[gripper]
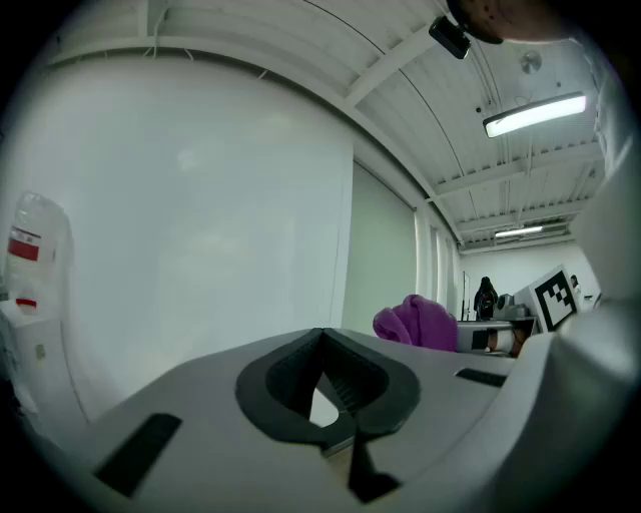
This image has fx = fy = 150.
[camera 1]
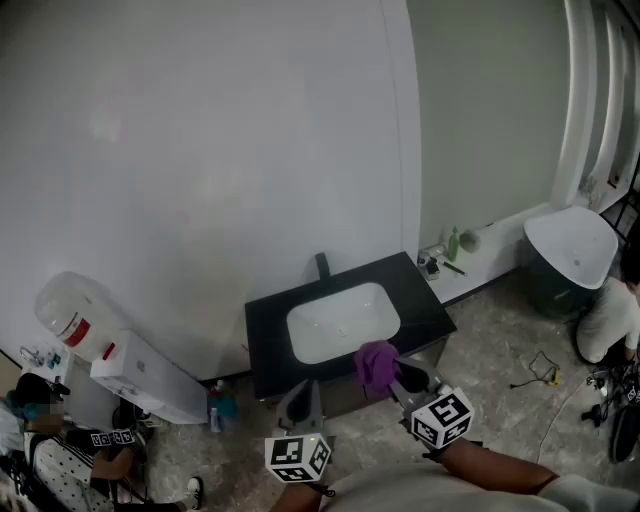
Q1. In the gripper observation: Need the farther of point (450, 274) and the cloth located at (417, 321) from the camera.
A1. point (450, 274)

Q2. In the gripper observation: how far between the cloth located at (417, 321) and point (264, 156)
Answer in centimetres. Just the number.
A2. 100.2

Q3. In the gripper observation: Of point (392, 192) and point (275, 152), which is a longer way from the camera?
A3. point (392, 192)

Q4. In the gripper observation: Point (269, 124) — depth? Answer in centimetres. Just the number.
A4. 78.7

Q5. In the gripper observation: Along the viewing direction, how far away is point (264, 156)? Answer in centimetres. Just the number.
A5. 76.2

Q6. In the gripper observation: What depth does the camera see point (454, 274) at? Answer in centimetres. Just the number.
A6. 341.5

